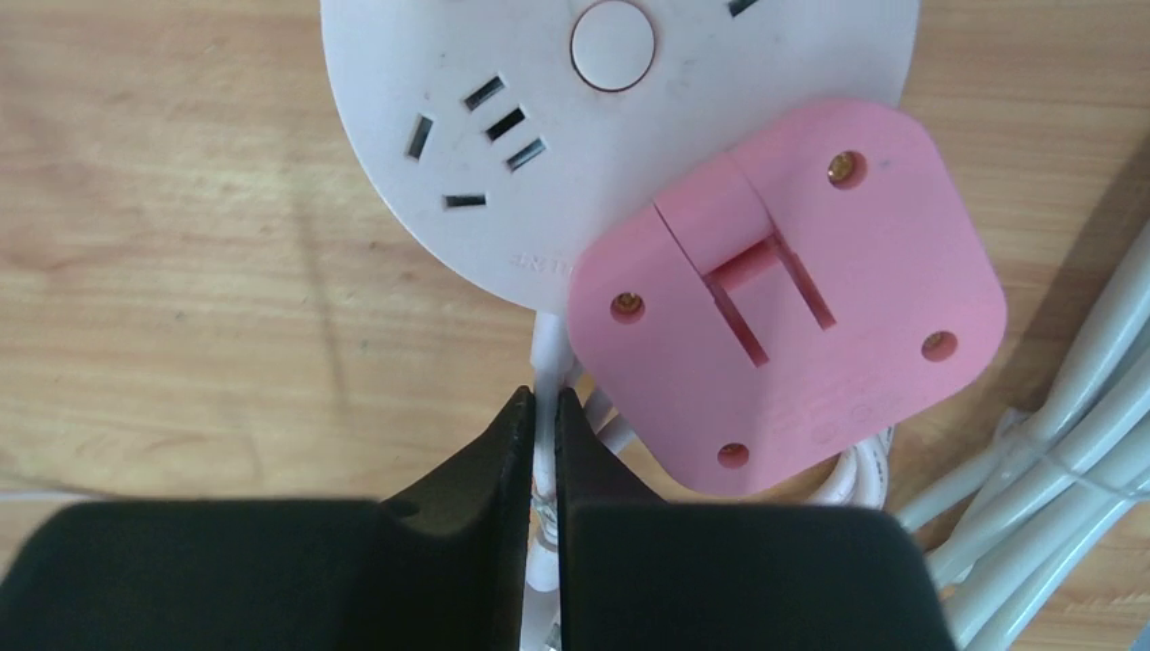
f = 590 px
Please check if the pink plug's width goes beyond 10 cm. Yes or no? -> No
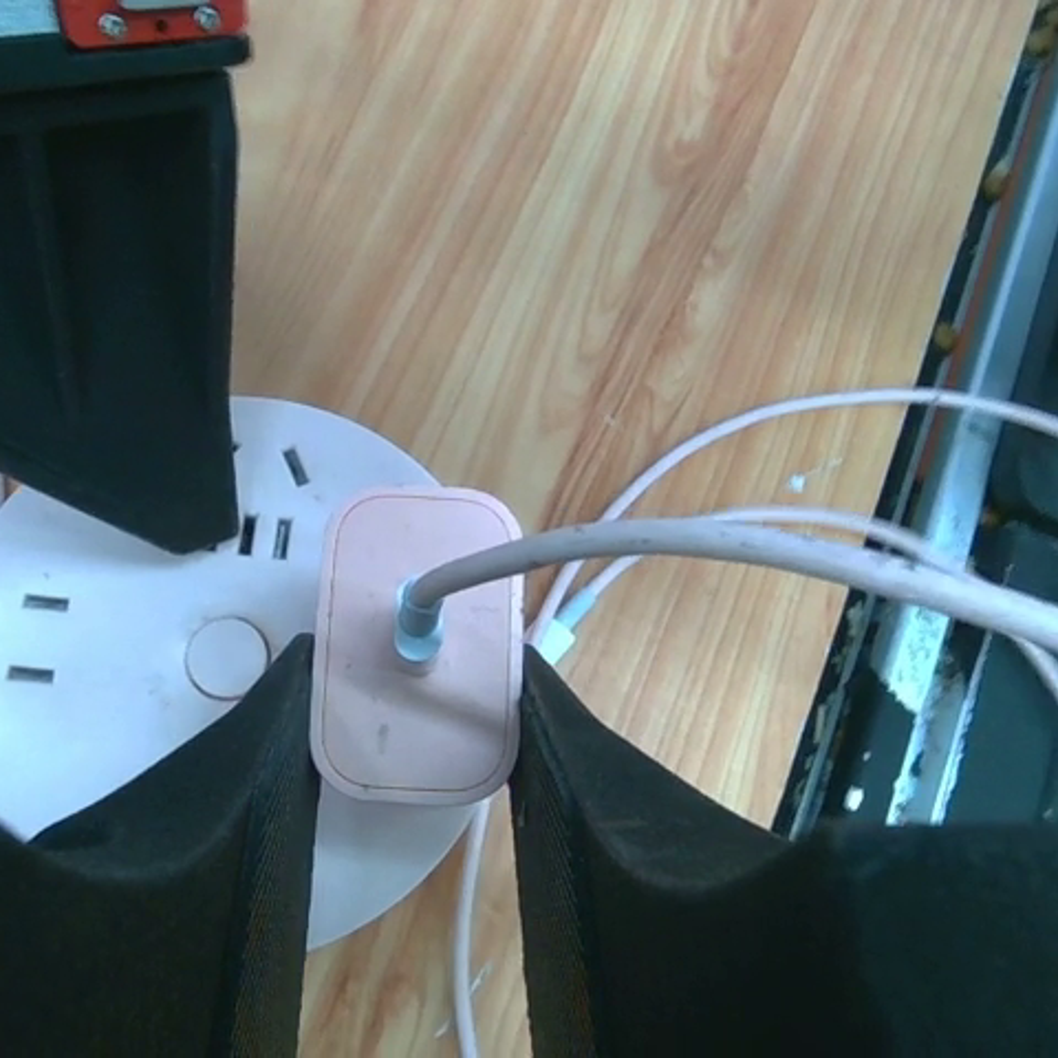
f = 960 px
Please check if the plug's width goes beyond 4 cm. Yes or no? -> No
